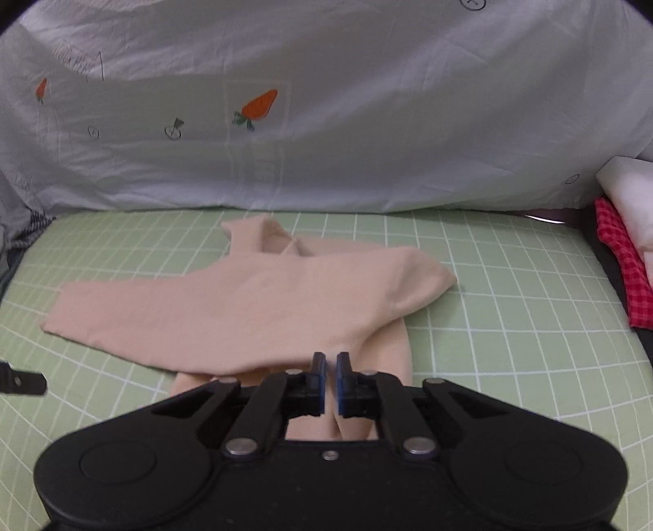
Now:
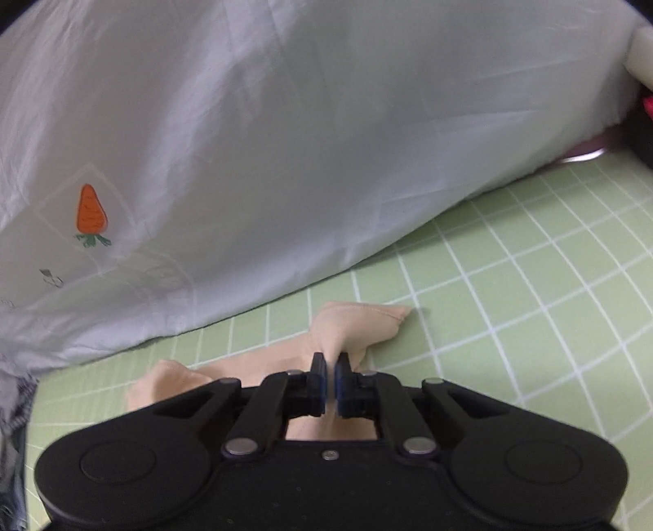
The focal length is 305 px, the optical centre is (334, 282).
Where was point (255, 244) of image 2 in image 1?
[344, 174]
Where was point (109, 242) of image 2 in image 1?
[253, 128]
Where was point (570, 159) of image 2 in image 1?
[532, 217]
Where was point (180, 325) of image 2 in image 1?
[256, 204]
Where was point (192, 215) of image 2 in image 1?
[323, 141]
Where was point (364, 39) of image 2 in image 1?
[451, 109]
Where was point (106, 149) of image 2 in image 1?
[305, 82]
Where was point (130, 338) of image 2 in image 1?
[204, 200]
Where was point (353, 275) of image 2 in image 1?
[385, 219]
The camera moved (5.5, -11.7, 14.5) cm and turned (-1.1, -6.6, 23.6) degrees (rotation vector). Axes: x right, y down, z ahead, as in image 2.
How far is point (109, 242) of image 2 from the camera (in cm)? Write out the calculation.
In image 1: (253, 128)
Lens distortion: too large to triangulate
Estimated depth ≈ 19.6 cm
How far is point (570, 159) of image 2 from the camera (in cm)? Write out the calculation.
In image 1: (532, 217)
Lens distortion: too large to triangulate
Estimated depth ≈ 21.5 cm
